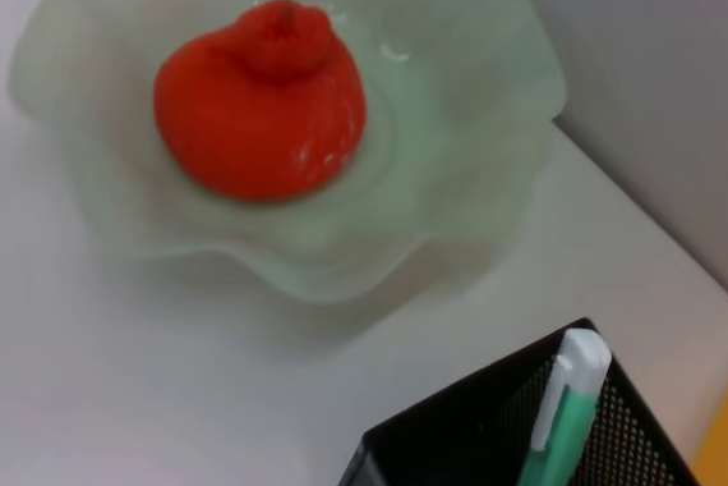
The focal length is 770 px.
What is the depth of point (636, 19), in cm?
33.3
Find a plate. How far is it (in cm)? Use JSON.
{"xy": [511, 81], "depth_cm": 35.0}
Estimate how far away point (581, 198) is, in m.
0.37
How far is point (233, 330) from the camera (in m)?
0.31
